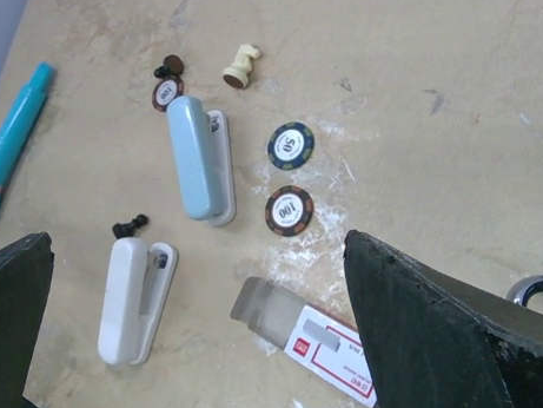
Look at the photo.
Judge whether the blue stapler at 203,159 lies more than 0.3 metres away from the camera. Answer yes or no. yes
Between the blue stapler at 203,159 and the surface at 177,86, what's the distance, in m? 0.130 metres
How long would a straight line from the surface at 529,386 to the surface at 113,43 be, in m? 0.590 metres
Is the surface at 461,315 farther from the camera than the surface at 203,269, or is it the other way around? the surface at 203,269
For this photo, is the surface at 524,136 or the surface at 161,206 closer to the camera? the surface at 524,136
